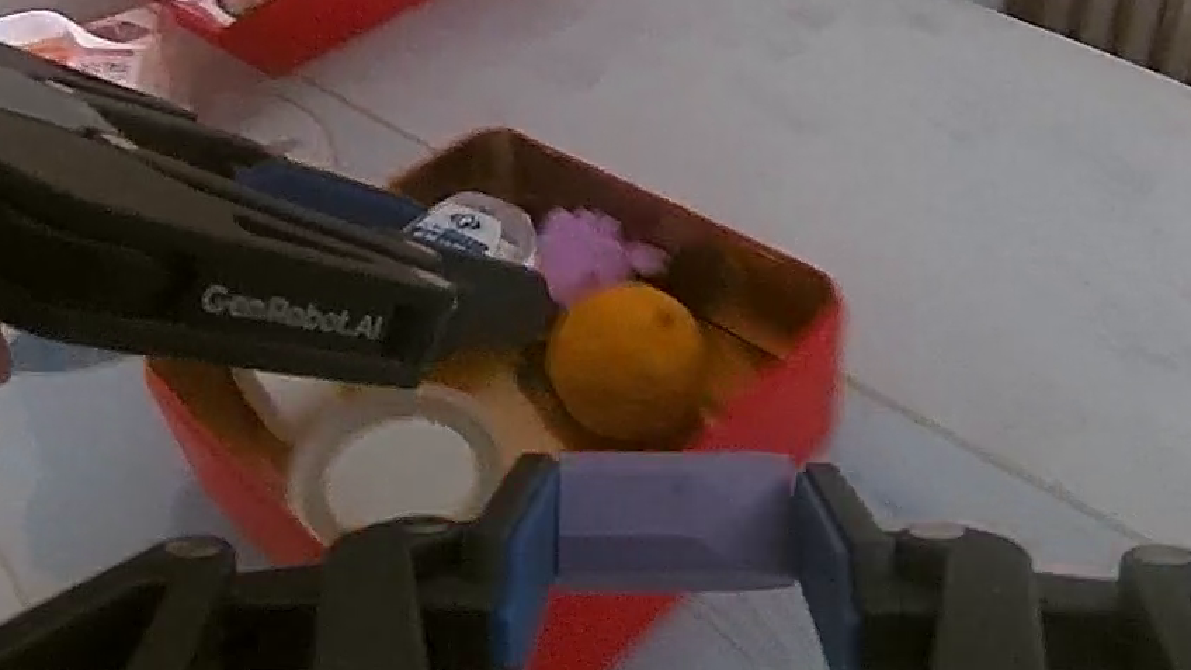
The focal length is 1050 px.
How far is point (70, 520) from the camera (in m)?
0.35
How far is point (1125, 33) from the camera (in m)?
1.14
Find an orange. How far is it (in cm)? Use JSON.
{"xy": [622, 349], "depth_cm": 33.9}
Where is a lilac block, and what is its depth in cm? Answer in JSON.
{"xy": [638, 520], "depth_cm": 12.4}
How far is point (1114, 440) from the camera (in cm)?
36.3
